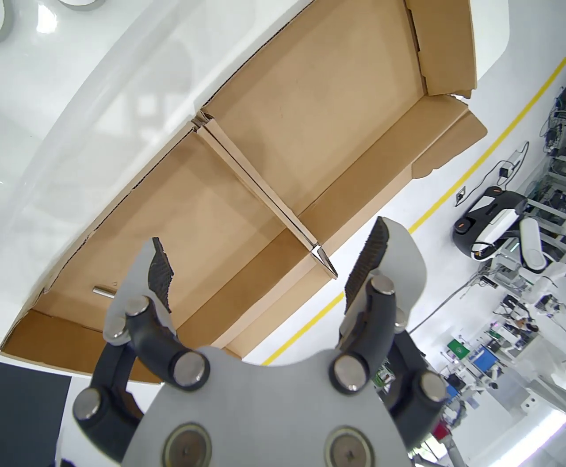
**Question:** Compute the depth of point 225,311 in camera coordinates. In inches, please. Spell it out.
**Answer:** Thirteen inches.

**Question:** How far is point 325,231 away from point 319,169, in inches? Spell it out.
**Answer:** Four inches.

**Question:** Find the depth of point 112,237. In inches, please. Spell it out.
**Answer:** Ten inches.

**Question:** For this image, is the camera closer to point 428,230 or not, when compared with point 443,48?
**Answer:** No.

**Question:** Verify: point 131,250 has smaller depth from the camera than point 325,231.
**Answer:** Yes.

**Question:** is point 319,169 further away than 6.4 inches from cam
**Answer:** Yes.

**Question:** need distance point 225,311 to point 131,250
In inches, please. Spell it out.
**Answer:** Six inches.

